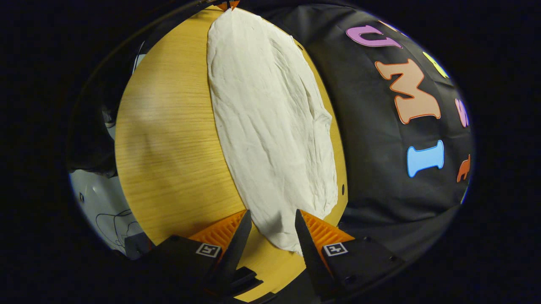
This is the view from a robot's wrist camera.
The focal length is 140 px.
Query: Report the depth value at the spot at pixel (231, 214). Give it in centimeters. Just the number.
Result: 11.7
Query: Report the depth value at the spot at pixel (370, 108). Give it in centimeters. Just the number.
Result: 52.3
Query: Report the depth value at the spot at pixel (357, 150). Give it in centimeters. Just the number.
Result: 60.3
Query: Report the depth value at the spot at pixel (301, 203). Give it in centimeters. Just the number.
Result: 19.8
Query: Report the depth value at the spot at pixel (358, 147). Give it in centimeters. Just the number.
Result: 59.4
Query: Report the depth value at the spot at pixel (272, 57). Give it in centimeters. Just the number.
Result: 22.9
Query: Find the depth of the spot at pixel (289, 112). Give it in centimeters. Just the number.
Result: 22.2
